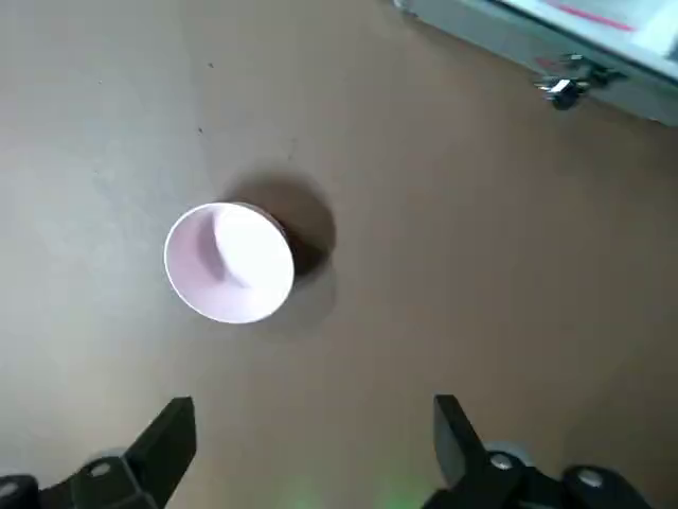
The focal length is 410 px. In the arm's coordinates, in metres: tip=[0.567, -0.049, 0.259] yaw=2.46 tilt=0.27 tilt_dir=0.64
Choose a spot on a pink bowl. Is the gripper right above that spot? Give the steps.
Pink bowl: pixel (229, 264)
Where the gripper would land: (350, 214)
Gap right in the image ≈ -0.125 m
Gap up in the image ≈ -0.056 m
Image right, in the arm's axes = (cos(yaw), sin(yaw)) = (cos(2.46), sin(2.46)) = (-0.777, 0.630)
Image up, in the arm's axes = (-sin(yaw), cos(yaw)) = (-0.630, -0.777)
Move = gap right × image right + gap up × image up = -0.125 × (-0.777, 0.630) + (-0.056) × (-0.630, -0.777) = (0.132, -0.035) m
Goal = tip + move = (0.567, -0.049) + (0.132, -0.035) = (0.699, -0.084) m
Distance to move = √(0.132² + (-0.035)²) = 0.137 m
Lined up (within 0.02 m)? 0.137 ≥ 0.02, so no
